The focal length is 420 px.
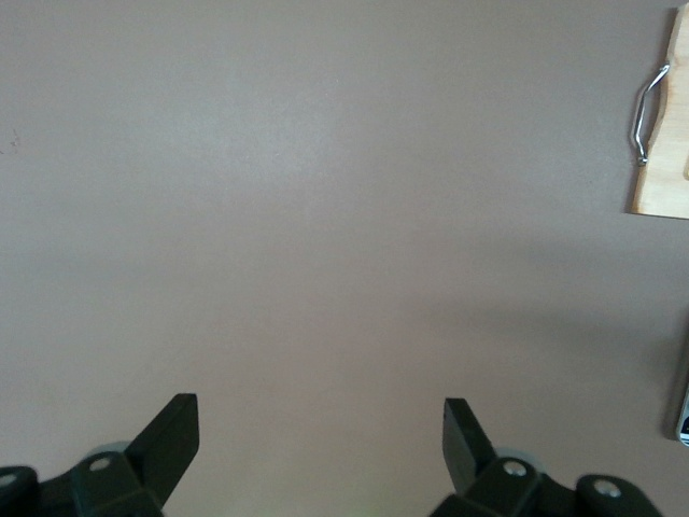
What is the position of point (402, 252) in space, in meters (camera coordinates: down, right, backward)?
(-0.015, 0.074, -0.573)

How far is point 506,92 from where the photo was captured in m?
0.522

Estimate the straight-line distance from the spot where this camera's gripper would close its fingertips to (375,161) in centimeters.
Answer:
44.1

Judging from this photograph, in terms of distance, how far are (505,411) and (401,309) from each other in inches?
8.37

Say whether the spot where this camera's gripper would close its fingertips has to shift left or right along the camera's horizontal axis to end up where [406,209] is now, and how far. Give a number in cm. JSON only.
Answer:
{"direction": "right", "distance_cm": 8.9}

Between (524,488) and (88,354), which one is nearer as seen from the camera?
(524,488)

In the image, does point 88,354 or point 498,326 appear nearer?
point 498,326

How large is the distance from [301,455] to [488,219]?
0.450 metres

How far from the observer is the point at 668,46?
0.492m

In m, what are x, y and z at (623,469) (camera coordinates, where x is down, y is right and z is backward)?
(0.294, 0.394, -0.591)

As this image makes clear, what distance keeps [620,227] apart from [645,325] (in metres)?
0.138

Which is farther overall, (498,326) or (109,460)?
(498,326)

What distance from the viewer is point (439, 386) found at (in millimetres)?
601

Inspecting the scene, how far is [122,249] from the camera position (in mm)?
619

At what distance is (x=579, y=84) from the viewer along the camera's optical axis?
20.10 inches

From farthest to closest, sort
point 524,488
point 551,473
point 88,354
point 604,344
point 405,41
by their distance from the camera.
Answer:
point 88,354
point 551,473
point 604,344
point 405,41
point 524,488

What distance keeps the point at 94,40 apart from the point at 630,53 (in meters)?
0.694

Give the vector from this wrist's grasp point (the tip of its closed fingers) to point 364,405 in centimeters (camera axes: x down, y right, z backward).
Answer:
(14.9, 3.5, -45.6)

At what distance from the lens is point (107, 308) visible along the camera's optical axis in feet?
2.098

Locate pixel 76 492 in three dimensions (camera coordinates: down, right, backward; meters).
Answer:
(0.056, -0.066, -0.101)

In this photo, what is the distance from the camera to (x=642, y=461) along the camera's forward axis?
0.586 metres

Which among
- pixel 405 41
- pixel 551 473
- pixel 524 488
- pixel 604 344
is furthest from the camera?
pixel 551 473

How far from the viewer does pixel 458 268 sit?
56.8cm

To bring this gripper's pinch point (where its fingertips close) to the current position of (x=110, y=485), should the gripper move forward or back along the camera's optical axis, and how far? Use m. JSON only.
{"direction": "back", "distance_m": 0.062}

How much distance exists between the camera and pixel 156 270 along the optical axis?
2.031ft

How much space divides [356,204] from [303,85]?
17.1cm

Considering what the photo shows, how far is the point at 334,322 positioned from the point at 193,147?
316 millimetres
